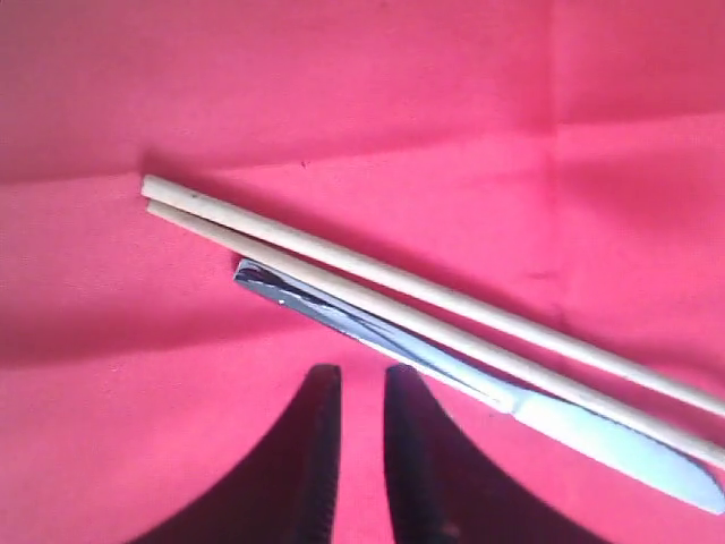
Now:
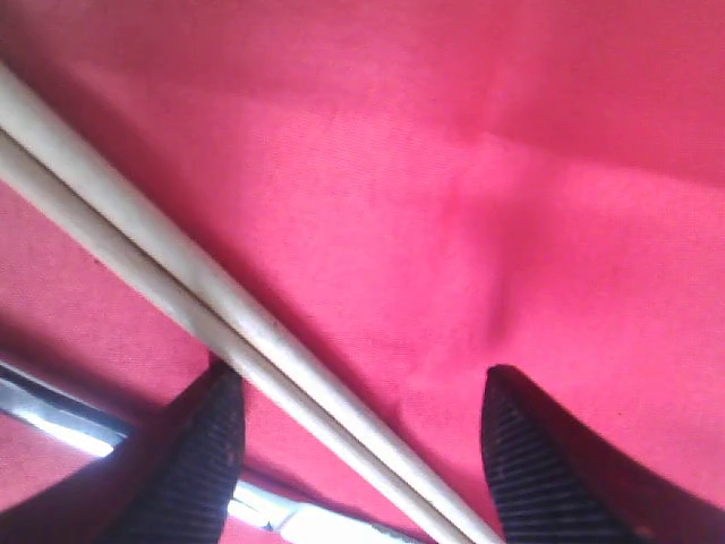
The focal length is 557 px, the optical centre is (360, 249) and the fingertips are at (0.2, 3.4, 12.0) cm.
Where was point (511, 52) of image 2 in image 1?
[558, 71]
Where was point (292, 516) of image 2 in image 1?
[522, 402]
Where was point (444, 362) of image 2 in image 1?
[587, 279]
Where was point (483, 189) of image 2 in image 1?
[572, 157]
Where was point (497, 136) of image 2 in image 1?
[569, 124]
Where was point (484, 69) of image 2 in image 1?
[544, 88]
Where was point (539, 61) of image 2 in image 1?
[579, 70]
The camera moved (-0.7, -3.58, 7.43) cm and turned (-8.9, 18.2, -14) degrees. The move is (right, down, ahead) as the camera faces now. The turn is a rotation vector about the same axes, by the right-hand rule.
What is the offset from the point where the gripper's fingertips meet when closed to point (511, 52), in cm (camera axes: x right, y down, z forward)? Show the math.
Match in image 1: (558, 71)
Lens distortion: small
Without the rotation = (558, 71) rotated by (8.9, -18.2, 14) degrees = (426, 20)
Shift in x = 426 − 511 = -85 px
Pixels from centre = 426 − 360 = 66 px
Depth = (focal length × move right − pixels from centre × move ahead) / shift = (557 × (-0.7) − 66 × 7.43) / (-85) = (-389.9 − 490.38) / (-85) = -880.28 / (-85) = 10.4 cm
Right of the camera = (x − centre x) × depth / focal length = (511 − 360) × 10.4 / 557 = 2.8 cm
Down from the camera = (y − centre y) × depth / focal length = (52 − 249) × 10.4 / 557 = -3.7 cm
Offset = (right, down, depth) − fingertips = (2.8, -3.7, 10.4) − (0.2, 3.4, 12.0) = (2.6, -7.1, -1.6) cm
Between the fingers? no
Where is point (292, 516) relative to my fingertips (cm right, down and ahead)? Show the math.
Match in image 1: (522, 402)
Lens distortion: small
Without the rotation = (522, 402) rotated by (8.9, -18.2, 14) degrees = (311, 320)
Shift in y = 320 − 516 = -196 px
Pixels from centre = 320 − 249 = 71 px
Depth = (focal length × move down − pixels from centre × move ahead) / shift = (557 × (-3.58) − 71 × 7.43) / (-196) = (-1994.06 − 527.53) / (-196) = -2521.59 / (-196) = 12.9 cm
Right of the camera = (x − centre x) × depth / focal length = (292 − 360) × 12.9 / 557 = -1.6 cm
Down from the camera = (y − centre y) × depth / focal length = (516 − 249) × 12.9 / 557 = 6.2 cm
Offset = (right, down, depth) − fingertips = (-1.6, 6.2, 12.9) − (0.2, 3.4, 12.0) = (-1.8, 2.8, 0.9) cm
Between the fingers? no
